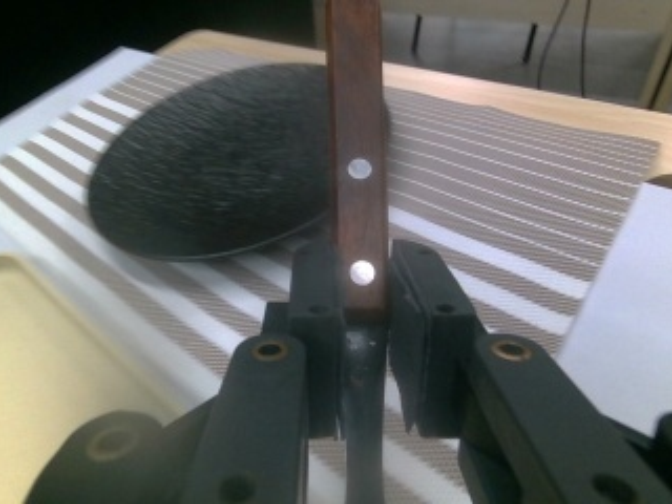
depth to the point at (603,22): 116.7 centimetres
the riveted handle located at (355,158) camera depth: 9.2 centimetres
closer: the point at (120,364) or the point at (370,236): the point at (370,236)
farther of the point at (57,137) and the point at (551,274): the point at (57,137)
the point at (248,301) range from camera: 23.9 centimetres
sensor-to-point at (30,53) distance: 67.4 centimetres
